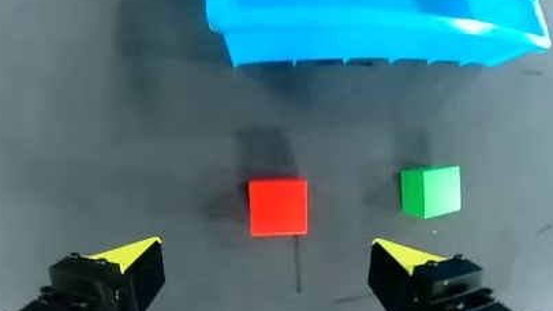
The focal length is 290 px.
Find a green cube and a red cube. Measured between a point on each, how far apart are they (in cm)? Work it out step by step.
Green cube: pixel (429, 191), depth ~ 14.7 cm
Red cube: pixel (279, 206), depth ~ 14.5 cm
Offset in the image plane ~ 8.9 cm
Depth offset = 14.7 - 14.5 = 0.2 cm
Total distance = sqrt(offset in the image plane**2 + depth offset**2) = sqrt(8.9**2 + 0.2**2) = 8.9 cm
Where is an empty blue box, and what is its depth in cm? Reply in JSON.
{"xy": [362, 29], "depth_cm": 12.1}
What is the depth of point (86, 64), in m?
0.175
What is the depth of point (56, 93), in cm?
17.1
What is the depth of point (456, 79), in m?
0.184
